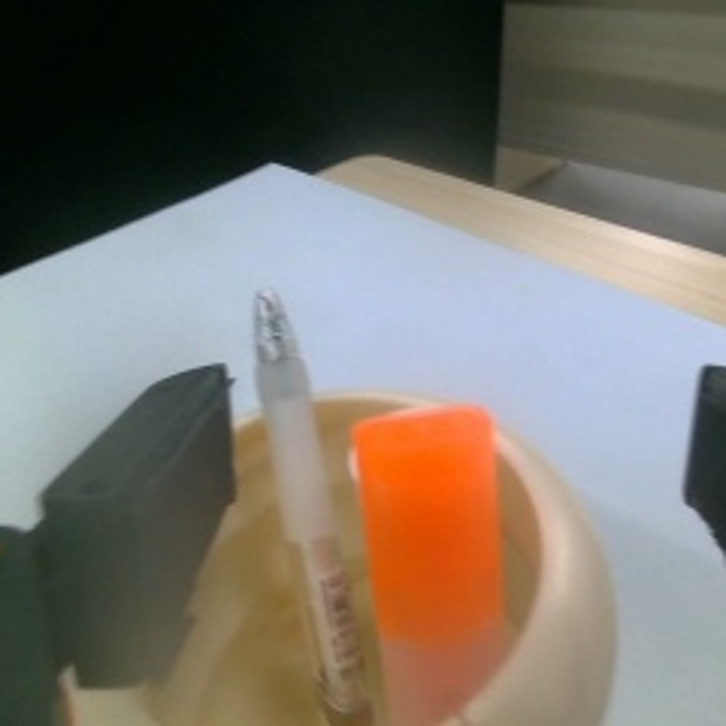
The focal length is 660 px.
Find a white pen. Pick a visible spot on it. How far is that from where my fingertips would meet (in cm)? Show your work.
Where the fingertips would meet: pixel (453, 400), depth: about 11.2 cm
White pen: pixel (279, 364), depth: about 13.8 cm
Ahead = object depth - fingertip depth = 13.8 - 11.2 = 2.6 cm
Right of the fingertips: about -3.4 cm
Down from the fingertips: about -0.6 cm
Straight-line distance = sqrt(ahead^2 + right^2 + down^2) = sqrt(2.6^2 + (-3.4)^2 + (-0.6)^2) = 4.3 cm
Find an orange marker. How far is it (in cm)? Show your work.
Position in the image: (428, 446)
Edges: (369, 573), (501, 558)
Apparent size = sqrt((501 - 369)^2 + (573 - 558)^2) = 133 px
Actual size: about 2.3 cm
Distance = focal length * actual size / apparent size = 660 * 2.3 / 133 = 11.4 cm
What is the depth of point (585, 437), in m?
0.27
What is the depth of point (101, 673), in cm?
6.9
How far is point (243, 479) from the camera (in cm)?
15.5
